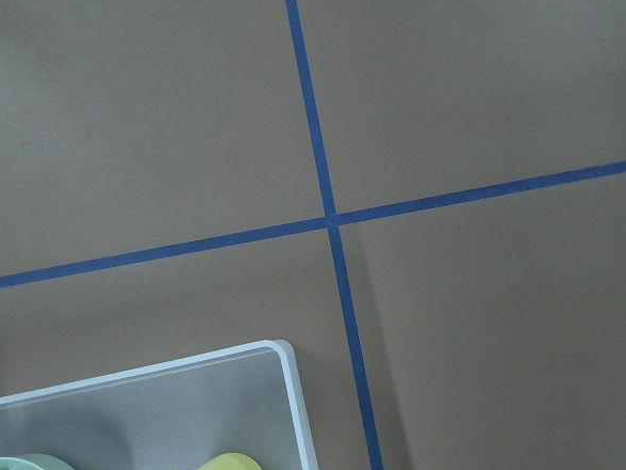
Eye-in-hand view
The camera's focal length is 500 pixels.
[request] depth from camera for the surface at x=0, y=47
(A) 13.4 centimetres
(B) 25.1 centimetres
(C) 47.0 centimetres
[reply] C
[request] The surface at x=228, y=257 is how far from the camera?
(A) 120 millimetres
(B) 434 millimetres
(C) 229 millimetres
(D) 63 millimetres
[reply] B
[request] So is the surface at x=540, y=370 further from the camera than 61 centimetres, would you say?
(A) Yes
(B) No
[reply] B
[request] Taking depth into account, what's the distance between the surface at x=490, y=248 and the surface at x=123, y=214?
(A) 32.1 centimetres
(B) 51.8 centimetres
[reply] A
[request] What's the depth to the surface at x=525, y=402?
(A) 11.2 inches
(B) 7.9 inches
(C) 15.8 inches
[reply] C
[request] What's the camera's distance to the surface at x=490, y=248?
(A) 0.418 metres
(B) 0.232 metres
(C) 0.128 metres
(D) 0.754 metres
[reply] A
